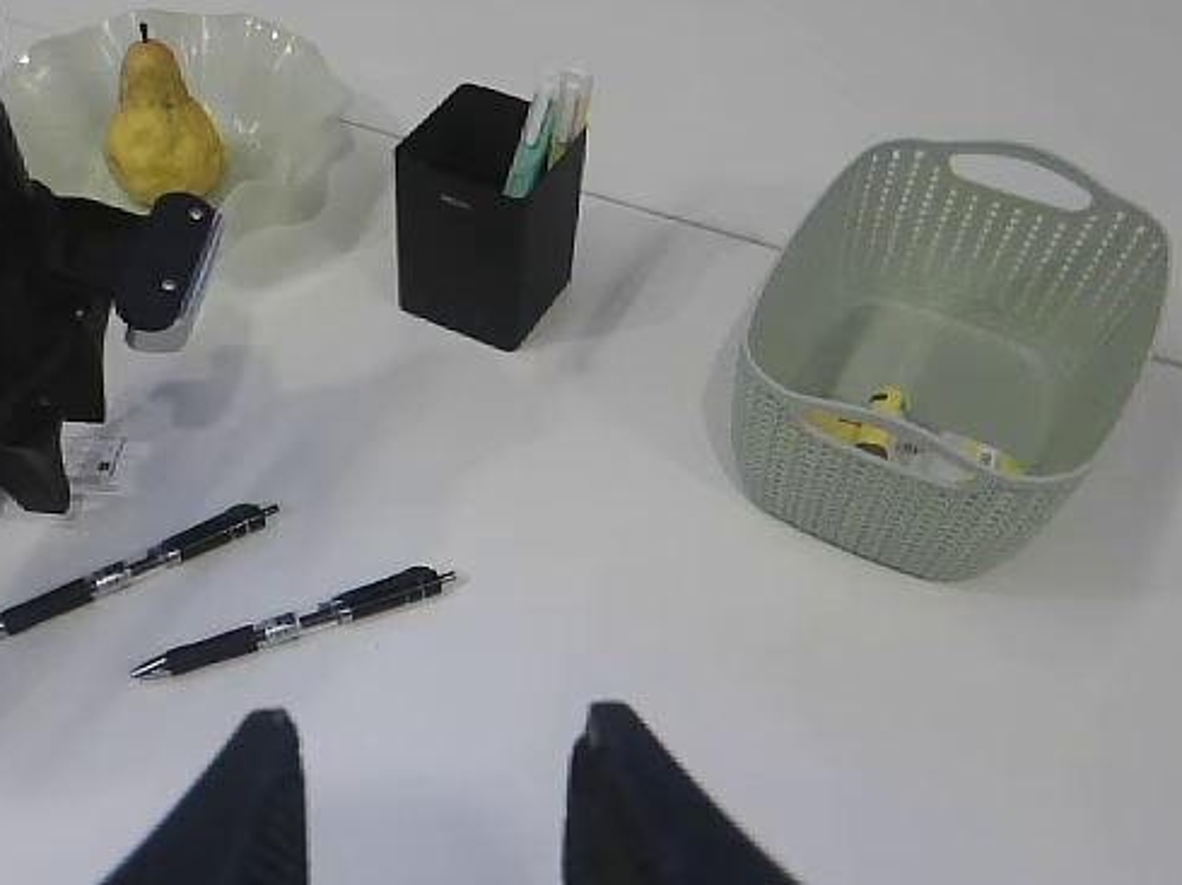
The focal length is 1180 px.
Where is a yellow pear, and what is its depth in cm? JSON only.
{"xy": [160, 141], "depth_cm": 67.8}
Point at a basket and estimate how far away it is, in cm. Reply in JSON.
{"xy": [944, 285], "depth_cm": 63.7}
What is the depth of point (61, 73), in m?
0.74
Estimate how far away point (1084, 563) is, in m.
0.54
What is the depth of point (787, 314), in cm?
58.4
